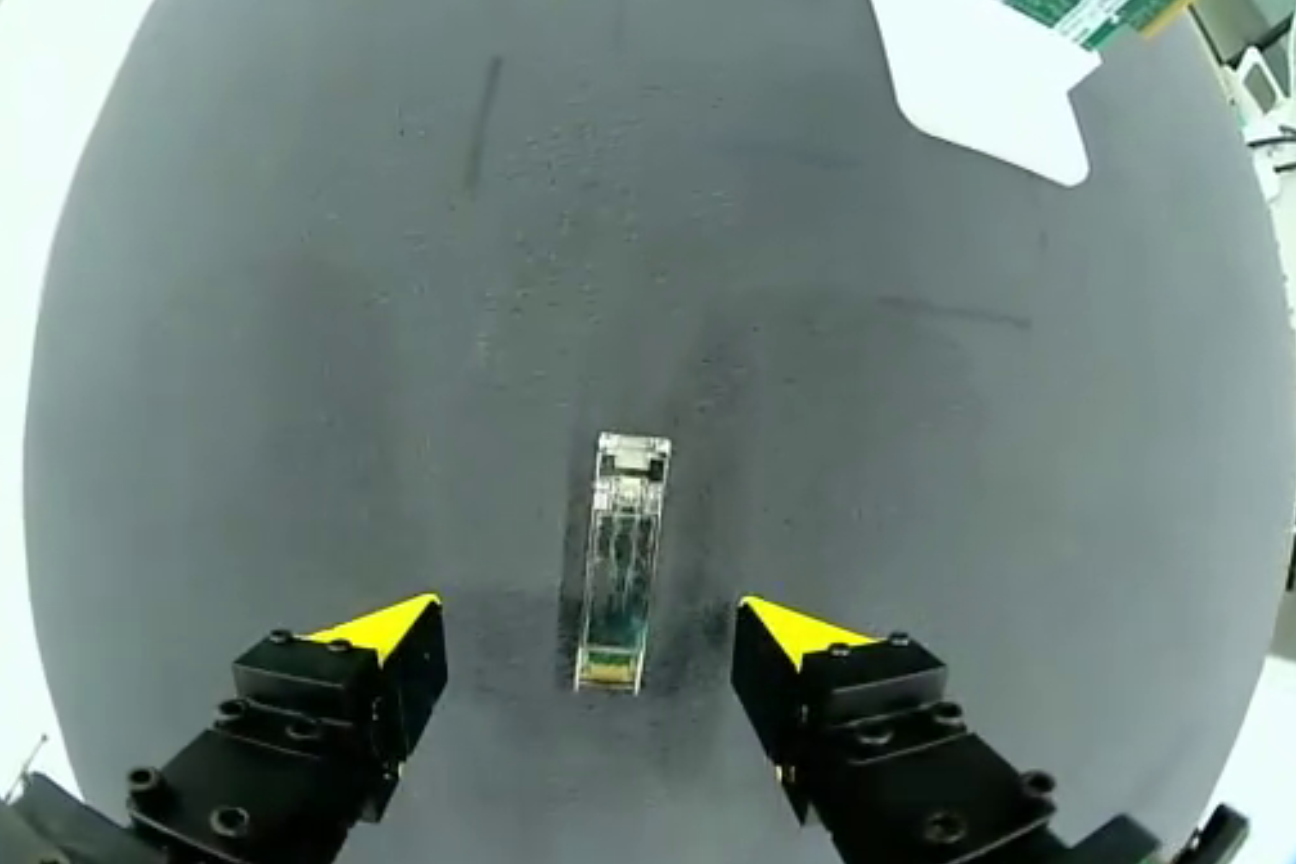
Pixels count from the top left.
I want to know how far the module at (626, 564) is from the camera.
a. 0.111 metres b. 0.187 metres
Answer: a
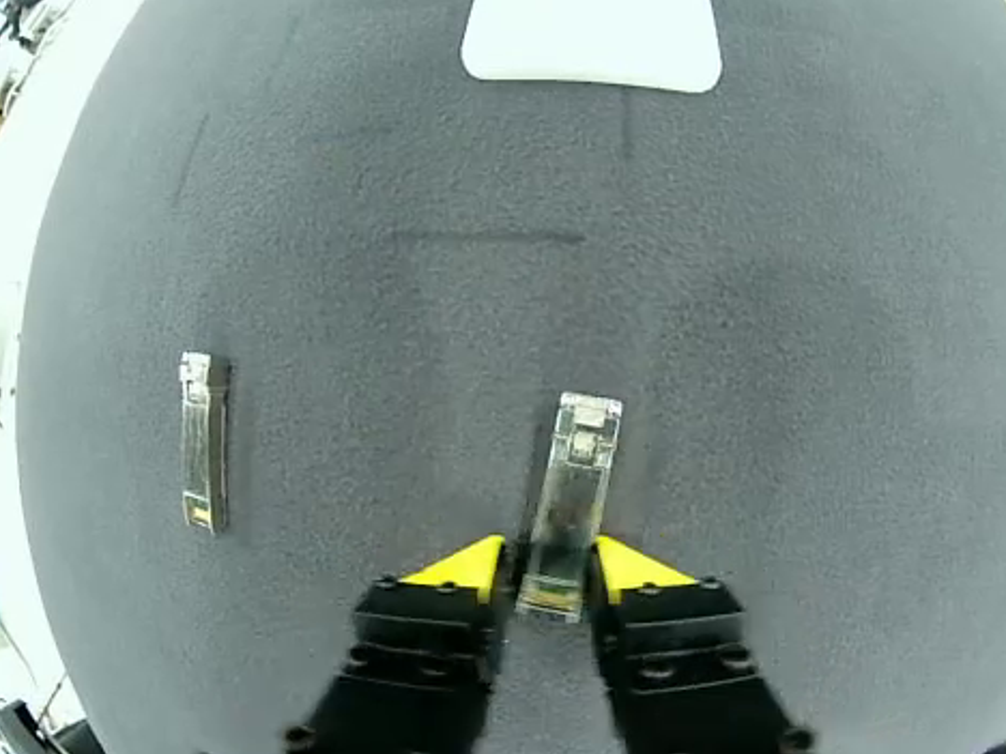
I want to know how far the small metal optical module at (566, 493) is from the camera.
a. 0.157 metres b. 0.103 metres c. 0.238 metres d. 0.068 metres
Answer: b
